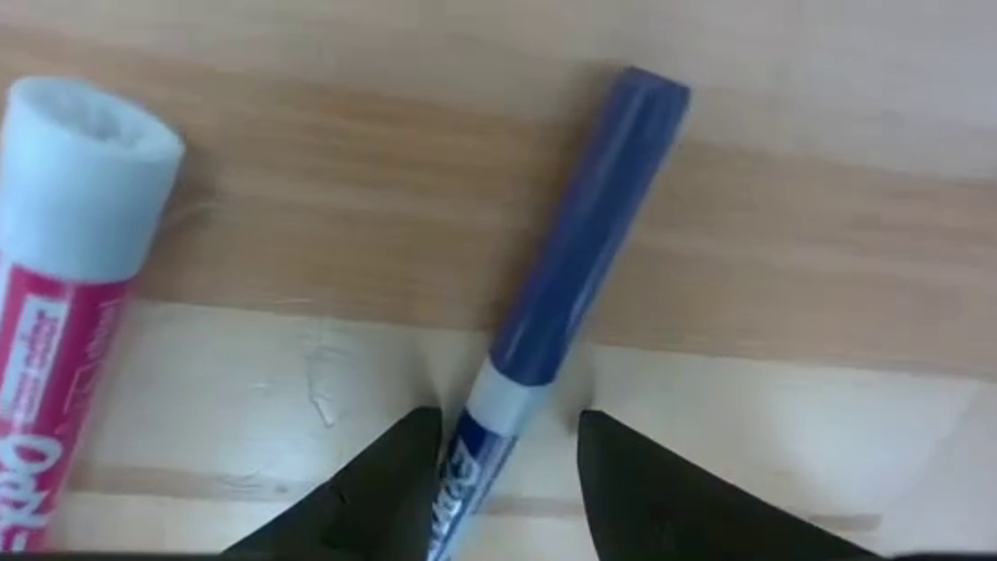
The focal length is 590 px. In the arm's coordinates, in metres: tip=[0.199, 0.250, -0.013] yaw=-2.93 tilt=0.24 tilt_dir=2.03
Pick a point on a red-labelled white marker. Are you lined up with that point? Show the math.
Red-labelled white marker: pixel (40, 310)
Going straight down, the gripper lands at: (505, 428)
Gap right in the picture ≈ -0.063 m
Gap up in the picture ≈ 0.037 m
Picture right, in the arm's axes = (cos(yaw), sin(yaw)) = (cos(-2.93), sin(-2.93)) = (-0.978, -0.210)
Picture up, in the arm's axes = (-sin(yaw), cos(yaw)) = (0.210, -0.978)
Move = gap right · picture right + gap up · picture up = -0.063 · (-0.978, -0.210) + 0.037 · (0.210, -0.978) = (0.069, -0.023) m
Target = tip + move = (0.199, 0.250) + (0.069, -0.023) = (0.268, 0.227) m
Distance to move = √(0.069² + (-0.023)²) = 0.073 m
Lined up (within 0.02 m)? 0.073 ≥ 0.02, so no
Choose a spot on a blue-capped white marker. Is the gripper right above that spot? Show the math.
Blue-capped white marker: pixel (547, 344)
Going straight down, the gripper lands at: (505, 428)
Gap right in the picture ≈ 0.004 m
Gap up in the picture ≈ 0.025 m
Picture right, in the arm's axes = (cos(yaw), sin(yaw)) = (cos(-2.93), sin(-2.93)) = (-0.978, -0.210)
Picture up, in the arm's axes = (-sin(yaw), cos(yaw)) = (0.210, -0.978)
Move = gap right · picture right + gap up · picture up = 0.004 · (-0.978, -0.210) + 0.025 · (0.210, -0.978) = (0.001, -0.025) m
Target = tip + move = (0.199, 0.250) + (0.001, -0.025) = (0.200, 0.225) m
Distance to move = √(0.001² + (-0.025)²) = 0.025 m
Lined up (within 0.02 m)? 0.025 ≥ 0.02, so no
